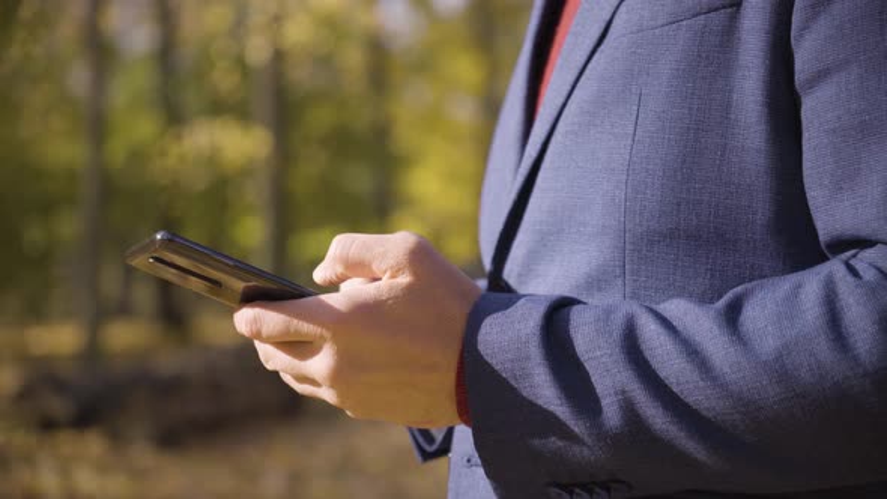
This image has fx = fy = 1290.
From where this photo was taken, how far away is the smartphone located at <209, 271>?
0.635 m

